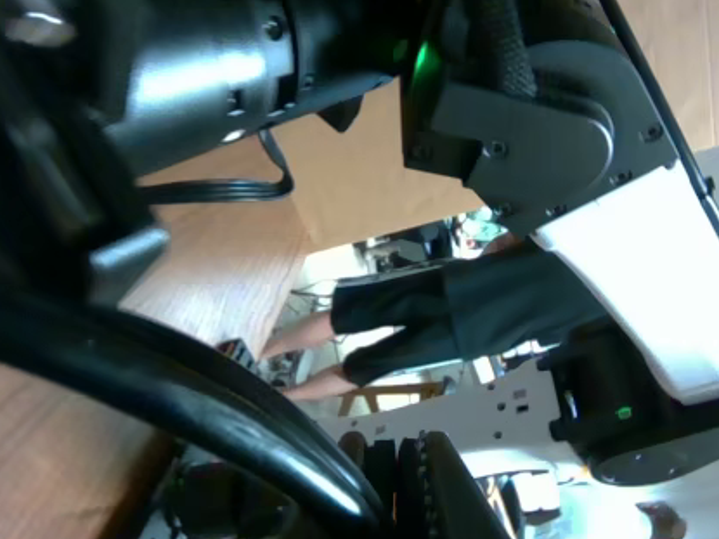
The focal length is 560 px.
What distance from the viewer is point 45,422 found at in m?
0.422

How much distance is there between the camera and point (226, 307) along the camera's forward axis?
68.6 cm

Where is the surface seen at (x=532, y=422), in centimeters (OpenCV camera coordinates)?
(10.8, 9.5, 34.4)

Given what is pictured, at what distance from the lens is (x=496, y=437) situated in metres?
0.357

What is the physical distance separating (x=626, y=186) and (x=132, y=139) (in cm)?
15.5

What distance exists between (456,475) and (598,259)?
172mm

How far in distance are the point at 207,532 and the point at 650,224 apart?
0.434 metres

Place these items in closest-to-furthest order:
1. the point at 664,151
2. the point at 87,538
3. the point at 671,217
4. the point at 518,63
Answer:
the point at 518,63 → the point at 664,151 → the point at 671,217 → the point at 87,538

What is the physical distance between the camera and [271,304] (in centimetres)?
80.1

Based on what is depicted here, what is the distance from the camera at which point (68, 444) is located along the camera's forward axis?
0.435 metres

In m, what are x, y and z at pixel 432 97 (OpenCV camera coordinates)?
(0.020, -0.046, 0.151)

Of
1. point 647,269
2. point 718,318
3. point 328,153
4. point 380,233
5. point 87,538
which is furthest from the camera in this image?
point 380,233

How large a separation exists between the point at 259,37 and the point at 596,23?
3.55 inches

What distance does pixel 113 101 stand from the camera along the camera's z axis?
11.2cm

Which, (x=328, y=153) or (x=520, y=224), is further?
(x=328, y=153)

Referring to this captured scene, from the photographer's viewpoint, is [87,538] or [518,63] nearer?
[518,63]

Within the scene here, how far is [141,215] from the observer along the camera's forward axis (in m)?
0.099

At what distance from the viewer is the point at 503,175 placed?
17.0cm

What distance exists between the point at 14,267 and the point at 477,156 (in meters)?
0.119

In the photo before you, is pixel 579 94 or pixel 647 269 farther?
pixel 647 269

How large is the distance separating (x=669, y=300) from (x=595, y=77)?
0.457 feet

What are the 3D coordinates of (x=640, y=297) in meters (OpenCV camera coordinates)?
(0.126, 0.012, 0.244)

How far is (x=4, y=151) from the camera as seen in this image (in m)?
0.094
